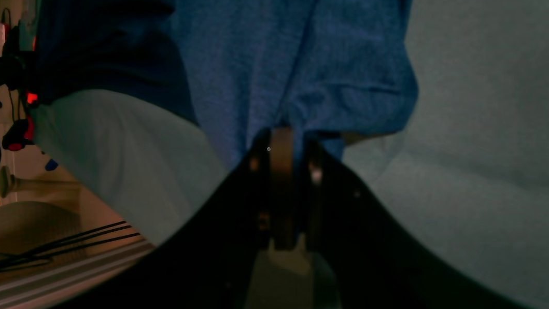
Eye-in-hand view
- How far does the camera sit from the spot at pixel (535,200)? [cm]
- 10.9 cm
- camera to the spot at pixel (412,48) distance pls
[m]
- 0.129 m
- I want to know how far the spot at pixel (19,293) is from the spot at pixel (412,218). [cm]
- 43.8 cm
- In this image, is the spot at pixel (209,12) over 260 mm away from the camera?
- no
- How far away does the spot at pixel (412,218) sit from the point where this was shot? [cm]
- 14.1 cm
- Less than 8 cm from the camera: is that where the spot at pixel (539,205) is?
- no
